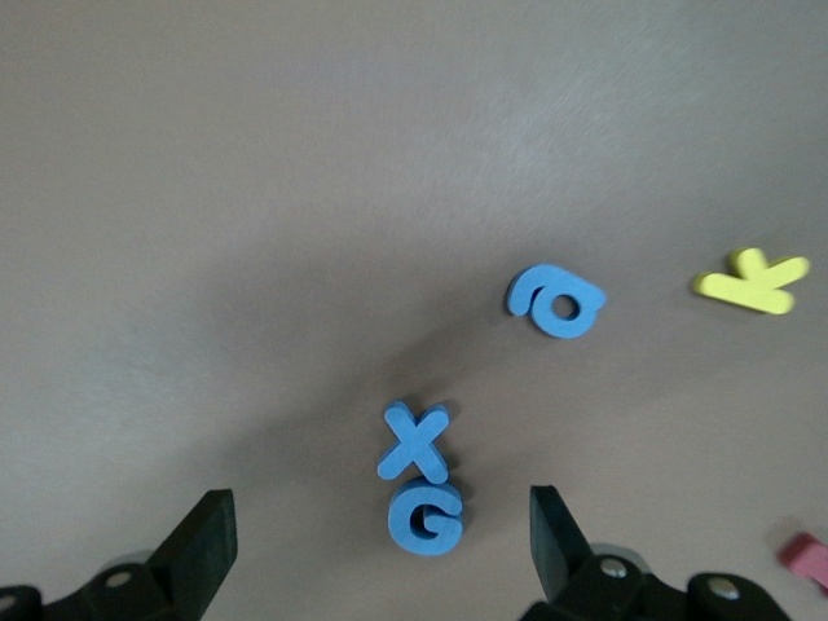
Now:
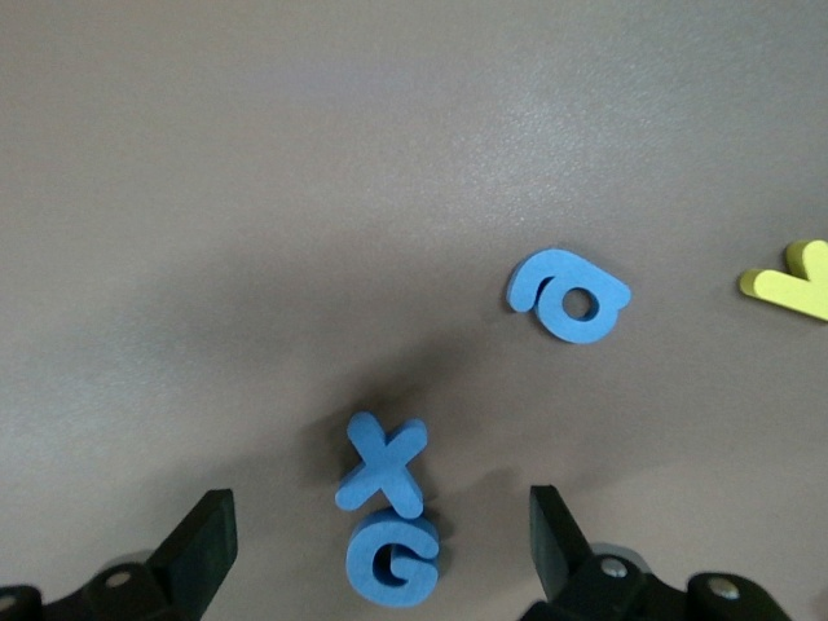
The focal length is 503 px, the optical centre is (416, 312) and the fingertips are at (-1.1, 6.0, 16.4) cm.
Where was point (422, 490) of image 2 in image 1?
[446, 461]
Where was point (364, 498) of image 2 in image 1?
[400, 469]
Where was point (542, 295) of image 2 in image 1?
[535, 301]
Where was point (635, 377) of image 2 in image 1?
[613, 362]
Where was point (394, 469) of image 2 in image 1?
[423, 445]
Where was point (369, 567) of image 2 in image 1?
[407, 524]
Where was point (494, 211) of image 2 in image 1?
[491, 227]
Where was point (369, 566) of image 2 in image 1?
[407, 523]
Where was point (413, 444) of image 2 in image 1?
[437, 424]
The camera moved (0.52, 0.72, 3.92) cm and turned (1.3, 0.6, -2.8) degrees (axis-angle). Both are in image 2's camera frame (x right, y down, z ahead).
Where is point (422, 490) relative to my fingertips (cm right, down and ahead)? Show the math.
Match in image 1: (446, 461)
Lens distortion: small, but the point shifts too little to triangulate reliably
Estimated depth: about 16.7 cm
Right of the camera = (x - centre x) * depth / focal length = (422 - 416) * 16.7 / 503 = 0.2 cm
Down from the camera = (y - centre y) * depth / focal length = (490 - 312) * 16.7 / 503 = 5.9 cm
From the fingertips = (right, down, depth) - fingertips = (0.2, 5.9, 16.7) - (-1.1, 6.0, 16.4) = (1.3, -0.1, 0.3) cm
Would the fingertips close on that exact spot? yes
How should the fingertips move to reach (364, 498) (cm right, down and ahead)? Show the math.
Match in image 1: (400, 469)
Lens distortion: small
Corrected for the turn = (400, 469) rotated by (-1.3, -0.6, 2.8) degrees = (387, 481)
Parallax in x = 387 - 364 = 23 px
Pixels from centre = 387 - 416 = -29 px
Depth = (focal length * move right - pixels from centre * move ahead) / parallax = (503 * 0.52 - (-29) * 3.92) / 23 = (261.56 - (-113.68)) / 23 = 375.24 / 23 = 16.3 cm
Right of the camera = (x - centre x) * depth / focal length = (364 - 416) * 16.3 / 503 = -1.7 cm
Down from the camera = (y - centre y) * depth / focal length = (498 - 312) * 16.3 / 503 = 6.0 cm
From the fingertips = (right, down, depth) - fingertips = (-1.7, 6.0, 16.3) - (-1.1, 6.0, 16.4) = (-0.6, 0.0, -0.1) cm
Would the fingertips close on that exact spot? yes
